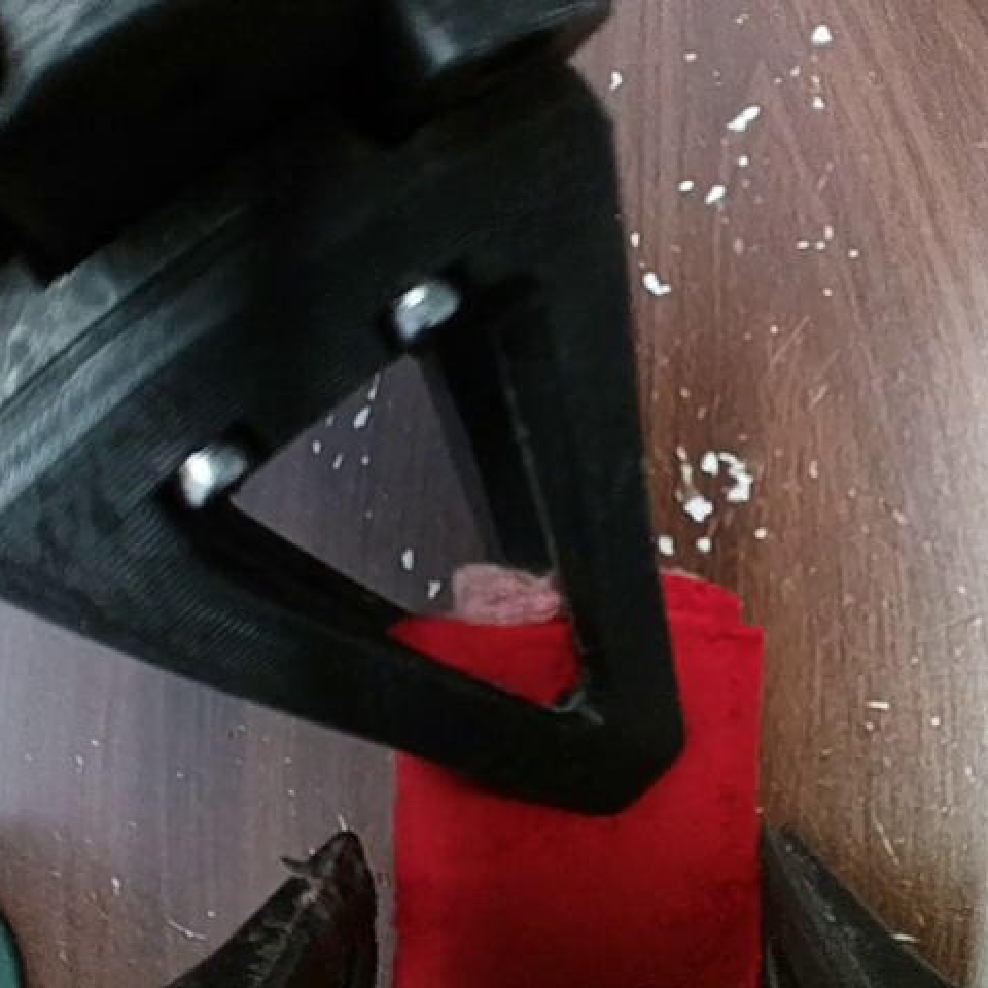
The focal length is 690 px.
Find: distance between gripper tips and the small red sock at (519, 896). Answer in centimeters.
2.2 cm, roughly.

